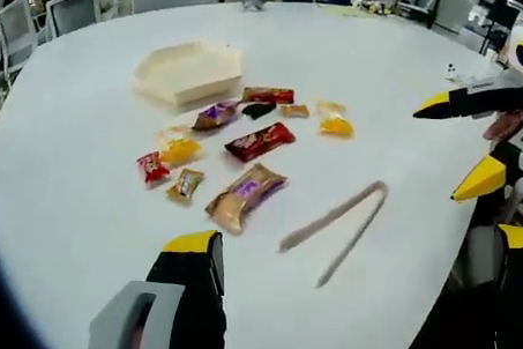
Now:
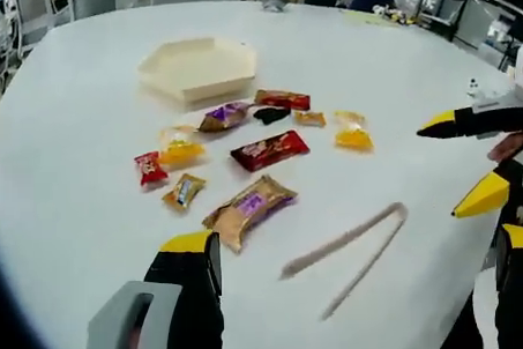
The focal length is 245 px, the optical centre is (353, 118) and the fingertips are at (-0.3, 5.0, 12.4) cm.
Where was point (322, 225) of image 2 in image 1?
[312, 204]
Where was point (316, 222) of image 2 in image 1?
[307, 201]
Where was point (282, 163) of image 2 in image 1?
[271, 152]
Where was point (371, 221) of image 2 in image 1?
[355, 198]
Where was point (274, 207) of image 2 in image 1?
[267, 191]
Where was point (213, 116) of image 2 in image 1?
[206, 115]
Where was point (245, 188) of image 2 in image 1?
[240, 176]
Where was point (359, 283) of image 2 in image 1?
[350, 253]
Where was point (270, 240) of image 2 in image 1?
[266, 220]
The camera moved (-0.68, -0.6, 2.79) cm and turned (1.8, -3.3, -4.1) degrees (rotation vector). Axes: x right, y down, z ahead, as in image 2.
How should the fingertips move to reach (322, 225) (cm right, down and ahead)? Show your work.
Match in image 1: (312, 204)
Lens distortion: too large to triangulate
Depth by eye ≈ 21.0 cm
Right of the camera ≈ -2.9 cm
Down from the camera ≈ 10.0 cm
From the fingertips = (right, down, depth) - fingertips = (-2.9, 10.0, 21.0) - (-0.3, 5.0, 12.4) = (-2.6, 5.0, 8.6) cm
Is that point where the fingertips would close? no
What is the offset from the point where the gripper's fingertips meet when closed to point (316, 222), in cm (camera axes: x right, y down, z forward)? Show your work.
Match in image 1: (307, 201)
Lens distortion: too large to triangulate
Depth by eye ≈ 21.1 cm
Right of the camera ≈ -3.4 cm
Down from the camera ≈ 9.7 cm
From the fingertips = (right, down, depth) - fingertips = (-3.4, 9.7, 21.1) - (-0.3, 5.0, 12.4) = (-3.1, 4.7, 8.7) cm
Is that point where the fingertips would close? no
